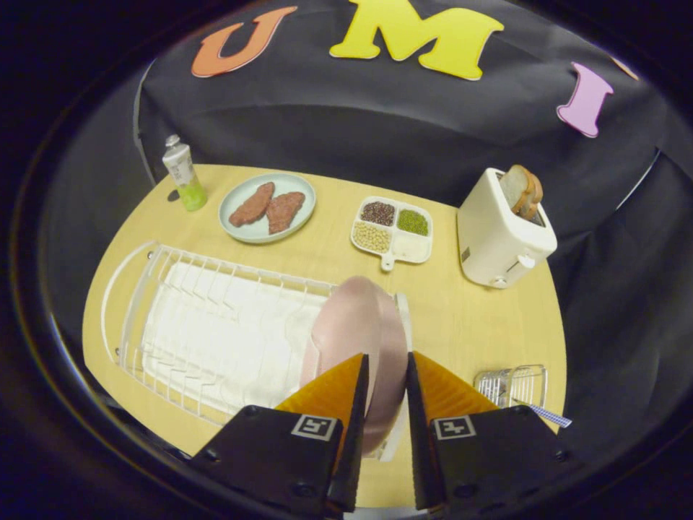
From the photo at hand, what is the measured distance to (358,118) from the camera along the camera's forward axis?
0.466 metres

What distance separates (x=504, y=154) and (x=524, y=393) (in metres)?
0.659

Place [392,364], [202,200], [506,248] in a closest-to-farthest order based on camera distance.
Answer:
[392,364], [506,248], [202,200]

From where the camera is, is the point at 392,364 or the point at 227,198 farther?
the point at 227,198

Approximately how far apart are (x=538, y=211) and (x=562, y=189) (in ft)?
1.138

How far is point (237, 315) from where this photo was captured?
332 mm

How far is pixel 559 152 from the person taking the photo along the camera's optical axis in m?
0.356

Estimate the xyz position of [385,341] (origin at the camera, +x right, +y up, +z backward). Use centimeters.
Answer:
(2.2, -5.6, -12.9)

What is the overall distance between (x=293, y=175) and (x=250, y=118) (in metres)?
0.258

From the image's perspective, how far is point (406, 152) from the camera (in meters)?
0.522

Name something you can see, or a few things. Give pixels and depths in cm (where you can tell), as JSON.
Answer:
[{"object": "pink plate", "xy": [354, 325]}, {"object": "dish rack", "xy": [210, 325], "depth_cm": 31.3}, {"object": "basket", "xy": [513, 385]}]

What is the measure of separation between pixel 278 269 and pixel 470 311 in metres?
0.369

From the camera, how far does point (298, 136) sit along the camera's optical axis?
53.2cm

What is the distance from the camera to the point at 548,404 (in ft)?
0.828

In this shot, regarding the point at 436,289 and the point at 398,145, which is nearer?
the point at 436,289

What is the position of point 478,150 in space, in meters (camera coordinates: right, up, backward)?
(0.318, 0.329, -0.460)

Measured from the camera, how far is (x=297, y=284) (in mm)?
383

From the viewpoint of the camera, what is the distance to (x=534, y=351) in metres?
0.340
